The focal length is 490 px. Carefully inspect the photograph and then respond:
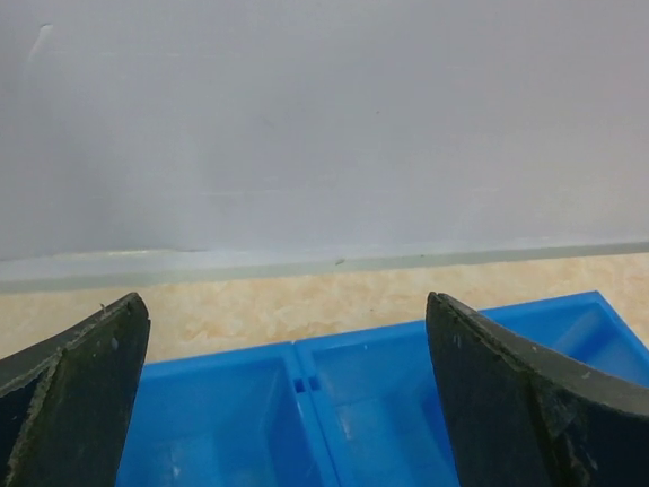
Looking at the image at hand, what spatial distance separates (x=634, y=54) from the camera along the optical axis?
511 millimetres

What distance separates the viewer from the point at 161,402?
34.8 centimetres

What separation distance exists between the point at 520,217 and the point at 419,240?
140 millimetres

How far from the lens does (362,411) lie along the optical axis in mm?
458

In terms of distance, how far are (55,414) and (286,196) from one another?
0.450 m

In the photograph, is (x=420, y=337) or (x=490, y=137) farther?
(x=490, y=137)

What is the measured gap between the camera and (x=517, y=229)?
677mm

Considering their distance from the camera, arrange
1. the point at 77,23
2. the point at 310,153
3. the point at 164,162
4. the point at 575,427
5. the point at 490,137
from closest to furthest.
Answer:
the point at 575,427, the point at 77,23, the point at 164,162, the point at 310,153, the point at 490,137

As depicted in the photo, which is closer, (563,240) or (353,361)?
(353,361)

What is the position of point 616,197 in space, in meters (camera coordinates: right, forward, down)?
(0.389, 0.680, -0.062)

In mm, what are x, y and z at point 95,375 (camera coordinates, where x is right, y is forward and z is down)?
(-51, 104, 29)

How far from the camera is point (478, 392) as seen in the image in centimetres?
11.1

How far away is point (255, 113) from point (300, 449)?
0.287 m

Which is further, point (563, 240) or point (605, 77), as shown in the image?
point (563, 240)

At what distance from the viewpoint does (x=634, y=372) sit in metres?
0.441

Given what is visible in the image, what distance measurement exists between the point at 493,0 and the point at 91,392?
0.447 metres

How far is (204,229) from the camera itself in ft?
1.746

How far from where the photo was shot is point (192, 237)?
53.7 centimetres

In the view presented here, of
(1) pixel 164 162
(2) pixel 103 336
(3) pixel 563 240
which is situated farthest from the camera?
(3) pixel 563 240

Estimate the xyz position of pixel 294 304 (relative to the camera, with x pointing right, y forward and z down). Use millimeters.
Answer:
(-35, 535, 67)

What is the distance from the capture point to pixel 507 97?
50.8cm

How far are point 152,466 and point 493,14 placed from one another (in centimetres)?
47.9

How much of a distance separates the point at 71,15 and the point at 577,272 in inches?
25.39
